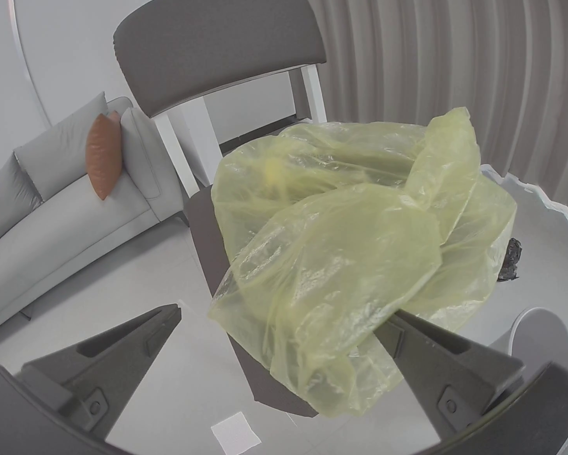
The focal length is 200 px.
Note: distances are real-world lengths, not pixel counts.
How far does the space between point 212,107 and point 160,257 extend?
1270mm

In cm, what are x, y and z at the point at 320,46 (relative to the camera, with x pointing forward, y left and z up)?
(33.4, -8.7, 38.4)

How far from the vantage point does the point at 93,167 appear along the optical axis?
551 millimetres

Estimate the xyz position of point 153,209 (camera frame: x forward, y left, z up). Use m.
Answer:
(0.823, 0.603, 0.073)

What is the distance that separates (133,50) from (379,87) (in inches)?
60.40

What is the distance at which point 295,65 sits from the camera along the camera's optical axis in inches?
13.03

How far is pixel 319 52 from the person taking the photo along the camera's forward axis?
1.111 feet

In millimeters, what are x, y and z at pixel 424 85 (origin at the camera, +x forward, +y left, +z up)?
(930, -891, 843)

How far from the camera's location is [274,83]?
1.646 meters

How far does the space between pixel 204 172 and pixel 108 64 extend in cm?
115.7

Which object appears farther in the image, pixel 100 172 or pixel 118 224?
pixel 118 224

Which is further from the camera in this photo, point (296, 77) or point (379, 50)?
point (296, 77)

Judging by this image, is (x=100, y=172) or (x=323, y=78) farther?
(x=323, y=78)

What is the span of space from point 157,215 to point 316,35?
0.932m

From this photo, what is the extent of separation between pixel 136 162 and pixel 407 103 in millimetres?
1628

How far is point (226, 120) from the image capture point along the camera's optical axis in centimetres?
156.7

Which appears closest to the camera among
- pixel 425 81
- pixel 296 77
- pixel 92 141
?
pixel 92 141

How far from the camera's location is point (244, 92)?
1536mm

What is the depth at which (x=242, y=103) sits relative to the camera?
1575 millimetres

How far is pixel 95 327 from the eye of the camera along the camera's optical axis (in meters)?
0.619

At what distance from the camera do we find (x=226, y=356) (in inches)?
21.57

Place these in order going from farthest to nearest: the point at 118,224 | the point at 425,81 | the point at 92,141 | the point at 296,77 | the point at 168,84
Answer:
the point at 296,77, the point at 425,81, the point at 118,224, the point at 92,141, the point at 168,84

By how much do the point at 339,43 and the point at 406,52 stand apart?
0.516 m
